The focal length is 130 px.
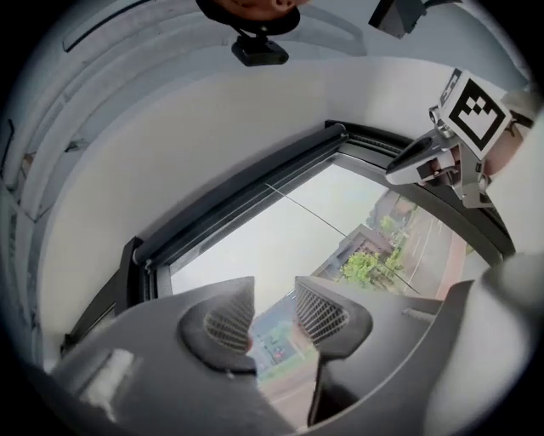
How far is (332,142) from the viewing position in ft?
1.43

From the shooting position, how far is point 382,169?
1.072 feet

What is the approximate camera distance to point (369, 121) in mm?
357

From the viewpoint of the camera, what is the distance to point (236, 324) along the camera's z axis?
0.08 meters

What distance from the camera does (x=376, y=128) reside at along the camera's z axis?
350 mm

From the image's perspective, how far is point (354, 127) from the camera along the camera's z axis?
1.337 ft

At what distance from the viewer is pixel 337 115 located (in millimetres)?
445

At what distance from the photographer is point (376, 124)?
345mm

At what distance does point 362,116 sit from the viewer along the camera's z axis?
36.5 cm
